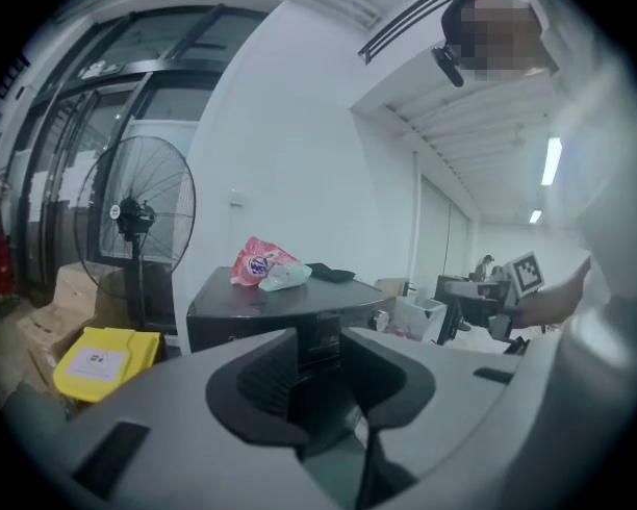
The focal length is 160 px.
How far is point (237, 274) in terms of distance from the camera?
1.567 feet

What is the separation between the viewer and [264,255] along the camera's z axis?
0.501 m

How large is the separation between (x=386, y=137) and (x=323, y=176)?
3.524 feet

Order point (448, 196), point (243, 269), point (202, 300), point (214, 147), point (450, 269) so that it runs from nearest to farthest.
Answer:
point (202, 300)
point (243, 269)
point (214, 147)
point (448, 196)
point (450, 269)

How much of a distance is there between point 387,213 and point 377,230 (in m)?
0.246

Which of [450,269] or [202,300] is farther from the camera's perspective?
[450,269]

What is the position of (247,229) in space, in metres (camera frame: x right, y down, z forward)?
(-0.476, -0.170, 0.986)

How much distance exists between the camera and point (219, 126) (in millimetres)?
781

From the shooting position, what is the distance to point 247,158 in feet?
2.997

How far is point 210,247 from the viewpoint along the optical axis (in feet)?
2.928

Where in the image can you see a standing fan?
(138, 215)

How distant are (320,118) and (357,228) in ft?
3.423

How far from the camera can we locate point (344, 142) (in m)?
1.229

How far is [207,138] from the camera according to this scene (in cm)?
76.7

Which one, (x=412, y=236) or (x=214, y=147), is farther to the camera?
(x=412, y=236)

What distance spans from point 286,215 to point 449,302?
255.0 cm

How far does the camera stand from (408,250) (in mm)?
1842

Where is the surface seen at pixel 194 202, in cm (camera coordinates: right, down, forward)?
(-55.2, -23.4, 57.0)

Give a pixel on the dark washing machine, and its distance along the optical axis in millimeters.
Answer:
(258,309), 320 millimeters
